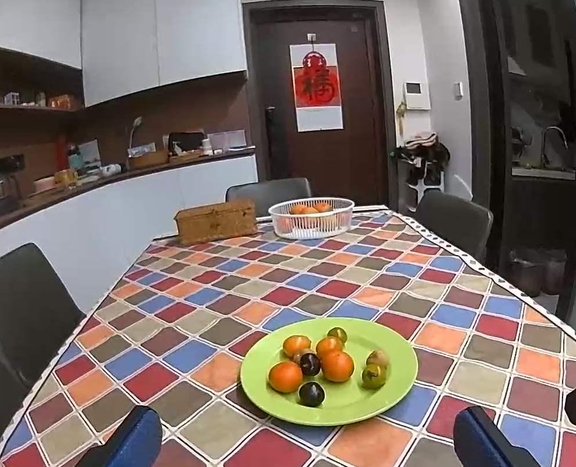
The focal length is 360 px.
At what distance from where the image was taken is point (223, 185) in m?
2.143

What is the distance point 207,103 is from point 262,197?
1137mm

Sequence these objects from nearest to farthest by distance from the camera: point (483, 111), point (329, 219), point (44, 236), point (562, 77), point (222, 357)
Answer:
point (222, 357) → point (329, 219) → point (44, 236) → point (483, 111) → point (562, 77)

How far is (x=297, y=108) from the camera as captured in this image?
250.7cm

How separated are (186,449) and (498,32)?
2.369m

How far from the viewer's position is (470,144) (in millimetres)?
1921

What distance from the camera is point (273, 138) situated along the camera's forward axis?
2.546 m

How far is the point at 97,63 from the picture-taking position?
183.1 cm

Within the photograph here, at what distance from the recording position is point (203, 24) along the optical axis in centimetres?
185.4

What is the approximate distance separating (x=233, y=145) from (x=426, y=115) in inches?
54.06

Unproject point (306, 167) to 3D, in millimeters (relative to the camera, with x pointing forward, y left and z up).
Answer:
(2621, -135, 487)

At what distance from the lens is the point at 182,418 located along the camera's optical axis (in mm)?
368

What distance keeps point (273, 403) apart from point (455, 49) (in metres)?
2.302

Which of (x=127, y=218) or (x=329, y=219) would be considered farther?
(x=127, y=218)

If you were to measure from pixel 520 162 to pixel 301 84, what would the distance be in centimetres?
167.4

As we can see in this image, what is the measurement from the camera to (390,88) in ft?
7.688

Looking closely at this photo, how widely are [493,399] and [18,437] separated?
0.626 m

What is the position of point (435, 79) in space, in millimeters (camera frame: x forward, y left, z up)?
(2204, -990, 1127)

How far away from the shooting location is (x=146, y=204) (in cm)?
210.5

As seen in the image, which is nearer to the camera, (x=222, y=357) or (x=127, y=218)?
(x=222, y=357)

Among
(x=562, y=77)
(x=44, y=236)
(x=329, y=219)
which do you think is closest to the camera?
(x=329, y=219)

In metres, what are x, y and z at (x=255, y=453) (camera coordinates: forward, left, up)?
(0.308, 0.035, -0.217)

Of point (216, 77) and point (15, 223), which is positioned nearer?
point (15, 223)
